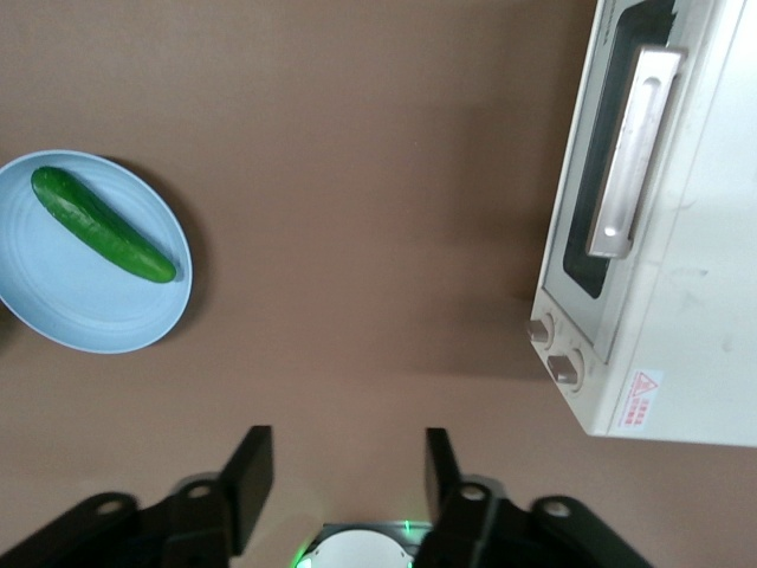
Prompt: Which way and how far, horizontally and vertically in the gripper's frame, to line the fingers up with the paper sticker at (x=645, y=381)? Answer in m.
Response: Right by 0.201 meters, then down by 0.040 meters.

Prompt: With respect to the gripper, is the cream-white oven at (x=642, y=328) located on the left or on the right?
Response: Right.

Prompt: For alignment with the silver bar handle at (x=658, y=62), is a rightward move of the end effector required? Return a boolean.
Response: True

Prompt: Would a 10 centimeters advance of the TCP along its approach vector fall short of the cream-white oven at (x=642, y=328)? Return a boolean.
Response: True

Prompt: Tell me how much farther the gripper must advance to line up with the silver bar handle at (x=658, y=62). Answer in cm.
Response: Approx. 14.5 centimeters.

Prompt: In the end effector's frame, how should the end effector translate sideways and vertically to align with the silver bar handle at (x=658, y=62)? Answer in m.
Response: Right by 0.177 meters, then up by 0.173 meters.

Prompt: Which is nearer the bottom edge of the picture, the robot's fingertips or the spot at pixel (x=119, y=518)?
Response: The spot at pixel (x=119, y=518).

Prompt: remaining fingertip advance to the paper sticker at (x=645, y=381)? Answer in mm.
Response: Approx. 175 millimeters.

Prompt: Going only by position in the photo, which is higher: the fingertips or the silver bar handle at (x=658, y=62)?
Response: The silver bar handle at (x=658, y=62).

